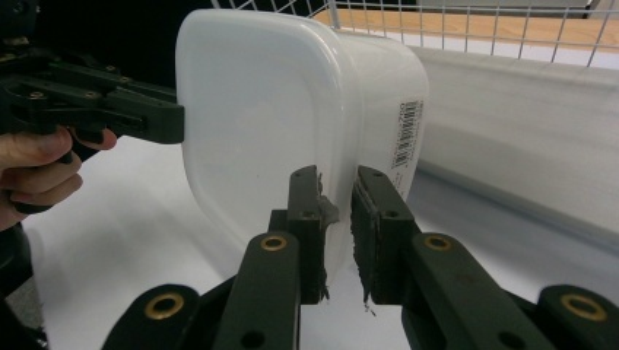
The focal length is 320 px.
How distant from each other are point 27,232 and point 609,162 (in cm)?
55.1

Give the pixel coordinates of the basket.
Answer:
(467, 28)

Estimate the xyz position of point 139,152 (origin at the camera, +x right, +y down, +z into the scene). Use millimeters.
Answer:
(-222, -29, 415)

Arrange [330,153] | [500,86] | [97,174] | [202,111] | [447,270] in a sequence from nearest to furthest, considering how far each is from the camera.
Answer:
1. [447,270]
2. [330,153]
3. [202,111]
4. [500,86]
5. [97,174]

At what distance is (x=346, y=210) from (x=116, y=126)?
0.143 metres

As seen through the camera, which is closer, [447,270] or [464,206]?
[447,270]

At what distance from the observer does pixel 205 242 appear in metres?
0.281

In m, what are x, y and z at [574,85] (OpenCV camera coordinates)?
(0.217, -0.073, 0.257)

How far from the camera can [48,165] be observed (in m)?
0.206

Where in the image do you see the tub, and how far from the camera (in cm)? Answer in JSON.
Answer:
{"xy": [270, 115], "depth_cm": 13.9}

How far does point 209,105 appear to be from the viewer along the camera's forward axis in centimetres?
17.5

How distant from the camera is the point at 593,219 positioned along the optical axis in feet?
0.599

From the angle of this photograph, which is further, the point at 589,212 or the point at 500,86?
the point at 500,86

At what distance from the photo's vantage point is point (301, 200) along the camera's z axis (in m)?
0.085

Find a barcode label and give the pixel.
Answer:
[408, 134]

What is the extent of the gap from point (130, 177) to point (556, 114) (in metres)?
0.432

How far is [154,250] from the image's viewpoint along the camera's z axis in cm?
29.3

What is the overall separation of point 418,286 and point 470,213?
7.14 inches

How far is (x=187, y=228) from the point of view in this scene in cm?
29.9

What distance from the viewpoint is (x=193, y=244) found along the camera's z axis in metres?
0.284
